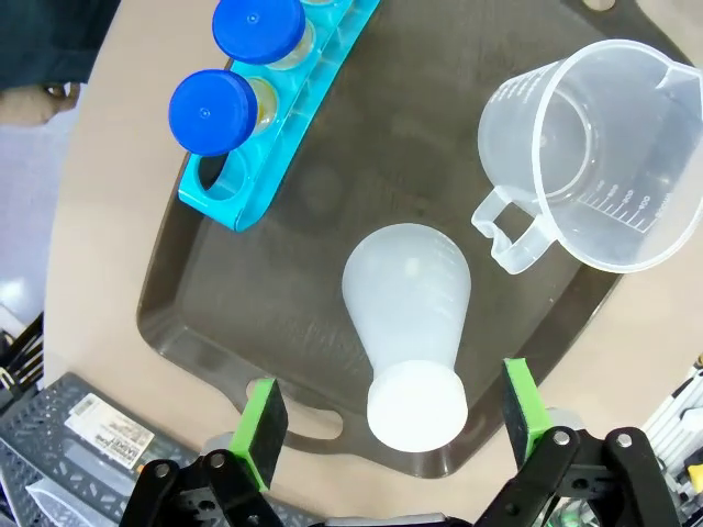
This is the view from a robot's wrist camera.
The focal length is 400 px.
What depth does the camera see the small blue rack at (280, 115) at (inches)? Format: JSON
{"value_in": 7.3}
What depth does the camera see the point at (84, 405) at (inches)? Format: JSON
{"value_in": 12.6}
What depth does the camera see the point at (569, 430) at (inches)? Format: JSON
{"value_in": 3.5}
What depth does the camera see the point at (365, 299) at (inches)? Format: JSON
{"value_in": 8.2}
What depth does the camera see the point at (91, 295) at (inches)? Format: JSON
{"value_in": 12.2}
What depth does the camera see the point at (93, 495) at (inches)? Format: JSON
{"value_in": 9.7}
